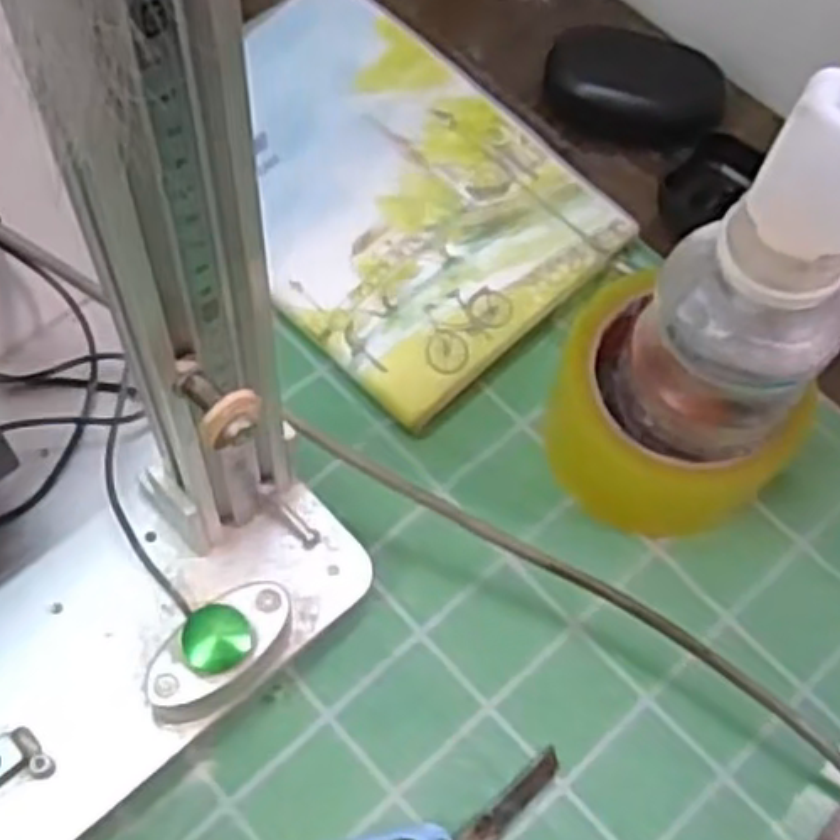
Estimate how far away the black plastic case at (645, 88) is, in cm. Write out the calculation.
Edge pixels: (542, 71), (726, 106)
Actual span ≈ 9.1 cm
Span in the image = sqrt((726 - 542)^2 + (106 - 71)^2) = 187 px
Focal length ≈ 1100 px
Depth = focal length * actual span / span in the image = 1100 * 9.1 / 187 = 53.5 cm
